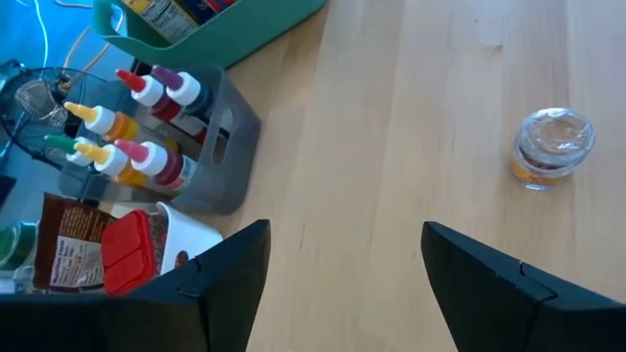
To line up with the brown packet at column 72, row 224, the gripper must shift left.
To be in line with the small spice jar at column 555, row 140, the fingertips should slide 14 centimeters to the right.
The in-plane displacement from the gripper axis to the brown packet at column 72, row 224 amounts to 22 centimeters to the left and 7 centimeters down.
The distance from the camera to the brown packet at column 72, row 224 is 27 centimeters.
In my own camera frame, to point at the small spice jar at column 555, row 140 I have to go up.
